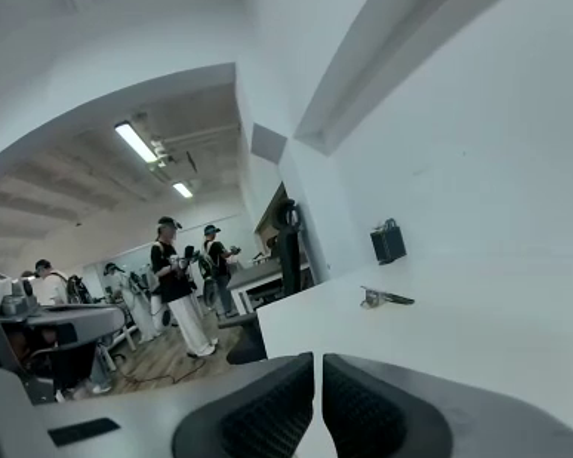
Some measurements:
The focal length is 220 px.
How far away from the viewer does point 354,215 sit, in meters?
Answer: about 1.183 m
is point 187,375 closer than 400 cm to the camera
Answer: yes
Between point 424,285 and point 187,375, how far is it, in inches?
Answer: about 103.4 in
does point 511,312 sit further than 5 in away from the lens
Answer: yes
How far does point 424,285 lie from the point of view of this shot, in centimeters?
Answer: about 49.2 cm
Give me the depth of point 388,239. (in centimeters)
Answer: about 82.7 cm
